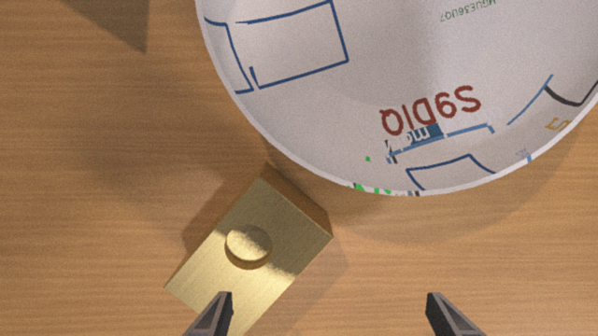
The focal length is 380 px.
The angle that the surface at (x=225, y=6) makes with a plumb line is 33°.
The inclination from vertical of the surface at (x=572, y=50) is 32°.
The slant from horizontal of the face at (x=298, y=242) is 0°.
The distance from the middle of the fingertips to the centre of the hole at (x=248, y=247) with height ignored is 33 millimeters.
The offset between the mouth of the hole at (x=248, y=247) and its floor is 6 millimeters.
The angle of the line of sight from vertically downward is 11°.
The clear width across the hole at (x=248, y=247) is 21 millimeters.
